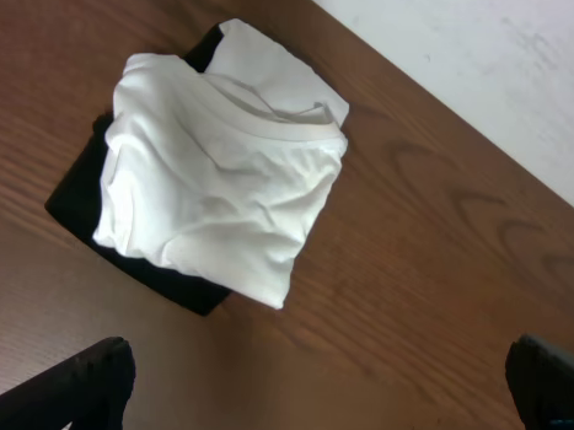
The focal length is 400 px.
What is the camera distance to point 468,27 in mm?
393

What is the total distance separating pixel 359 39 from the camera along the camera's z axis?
0.476 metres

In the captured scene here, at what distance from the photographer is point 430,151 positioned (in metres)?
0.498

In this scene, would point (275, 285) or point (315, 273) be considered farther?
point (315, 273)

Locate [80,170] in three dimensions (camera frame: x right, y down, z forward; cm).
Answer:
(-16.7, -3.7, 34.0)

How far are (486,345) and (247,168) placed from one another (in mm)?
398

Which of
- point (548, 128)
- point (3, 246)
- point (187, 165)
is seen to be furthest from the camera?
point (548, 128)

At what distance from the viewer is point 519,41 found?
1.240 ft

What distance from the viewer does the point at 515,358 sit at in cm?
8.8

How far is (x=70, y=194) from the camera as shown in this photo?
33.6 centimetres

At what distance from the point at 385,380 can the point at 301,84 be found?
0.334m

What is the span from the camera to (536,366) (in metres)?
0.079

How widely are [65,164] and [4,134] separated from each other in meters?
0.049

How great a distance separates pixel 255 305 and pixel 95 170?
18.8cm

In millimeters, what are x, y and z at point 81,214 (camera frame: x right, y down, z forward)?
(-165, -1, 338)

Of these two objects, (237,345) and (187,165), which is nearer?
(187,165)

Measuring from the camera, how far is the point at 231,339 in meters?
0.391

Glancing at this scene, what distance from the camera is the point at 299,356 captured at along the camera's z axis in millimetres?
413

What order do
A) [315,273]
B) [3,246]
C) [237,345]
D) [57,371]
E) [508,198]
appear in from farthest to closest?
[508,198] → [315,273] → [237,345] → [3,246] → [57,371]

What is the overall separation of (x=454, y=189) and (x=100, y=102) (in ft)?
1.358

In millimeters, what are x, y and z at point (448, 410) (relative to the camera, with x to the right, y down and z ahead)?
(198, 241, 472)

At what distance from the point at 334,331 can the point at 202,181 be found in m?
0.221

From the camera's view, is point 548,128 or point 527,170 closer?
point 548,128
